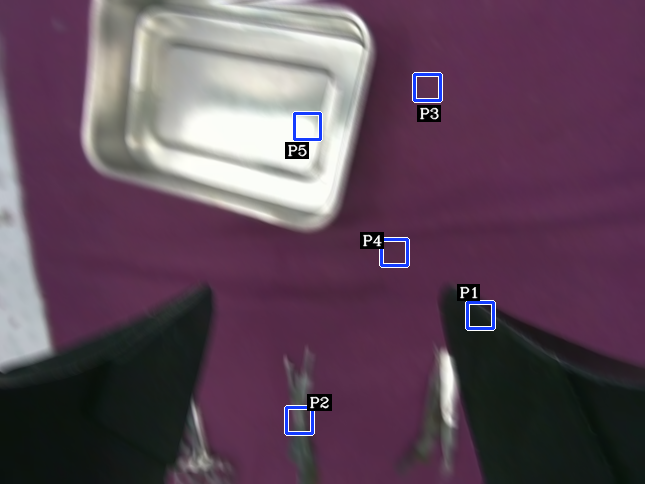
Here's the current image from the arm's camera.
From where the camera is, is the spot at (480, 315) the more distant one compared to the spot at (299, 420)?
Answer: No
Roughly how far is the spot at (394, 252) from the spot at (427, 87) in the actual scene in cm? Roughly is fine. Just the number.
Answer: 14
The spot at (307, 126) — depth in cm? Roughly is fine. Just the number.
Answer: 34
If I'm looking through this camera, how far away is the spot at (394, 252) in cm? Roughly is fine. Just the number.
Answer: 34
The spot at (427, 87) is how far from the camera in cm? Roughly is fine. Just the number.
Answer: 31
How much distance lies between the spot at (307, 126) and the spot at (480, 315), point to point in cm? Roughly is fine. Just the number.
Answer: 27
